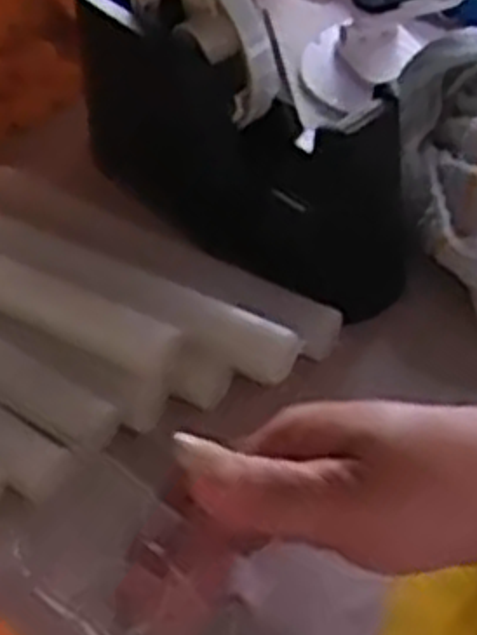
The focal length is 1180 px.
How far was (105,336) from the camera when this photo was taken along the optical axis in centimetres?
47.7

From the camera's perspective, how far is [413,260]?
51.3cm

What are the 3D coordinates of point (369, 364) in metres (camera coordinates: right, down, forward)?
(0.057, 0.020, 0.513)

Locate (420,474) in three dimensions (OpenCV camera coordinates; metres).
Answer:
(0.054, 0.046, 0.354)

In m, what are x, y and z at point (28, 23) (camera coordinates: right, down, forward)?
(-0.110, -0.153, 0.605)

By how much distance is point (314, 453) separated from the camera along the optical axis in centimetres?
35.6

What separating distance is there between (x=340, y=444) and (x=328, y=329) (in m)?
0.149

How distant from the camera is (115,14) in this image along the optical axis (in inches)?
20.39

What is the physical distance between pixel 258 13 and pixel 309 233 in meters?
0.099

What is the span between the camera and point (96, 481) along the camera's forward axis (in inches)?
16.66

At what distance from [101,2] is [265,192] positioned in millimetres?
116

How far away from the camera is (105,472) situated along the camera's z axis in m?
0.425

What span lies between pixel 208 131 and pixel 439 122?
12.2 centimetres

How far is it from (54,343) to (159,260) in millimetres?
74

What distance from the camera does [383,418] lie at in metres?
0.360

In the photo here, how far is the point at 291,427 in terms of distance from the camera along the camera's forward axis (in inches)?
14.22

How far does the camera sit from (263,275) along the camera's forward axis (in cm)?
51.6
